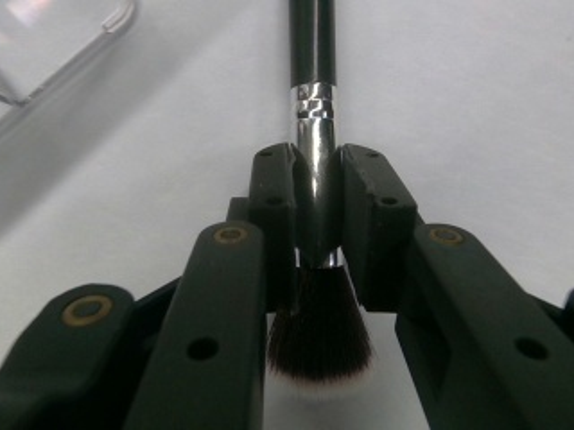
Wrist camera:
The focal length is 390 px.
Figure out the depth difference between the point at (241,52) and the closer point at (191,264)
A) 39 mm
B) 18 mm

A) 39 mm

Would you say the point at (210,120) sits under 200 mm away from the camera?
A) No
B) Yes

B) Yes

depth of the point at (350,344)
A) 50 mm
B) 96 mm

B) 96 mm

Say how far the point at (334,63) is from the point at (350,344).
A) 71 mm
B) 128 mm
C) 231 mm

A) 71 mm

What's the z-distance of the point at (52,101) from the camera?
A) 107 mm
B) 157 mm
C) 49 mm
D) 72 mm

A) 107 mm

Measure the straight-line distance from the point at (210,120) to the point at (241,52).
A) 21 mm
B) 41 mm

A) 21 mm

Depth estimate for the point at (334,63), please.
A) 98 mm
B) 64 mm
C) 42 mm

A) 98 mm

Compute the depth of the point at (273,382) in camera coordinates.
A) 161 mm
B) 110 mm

B) 110 mm

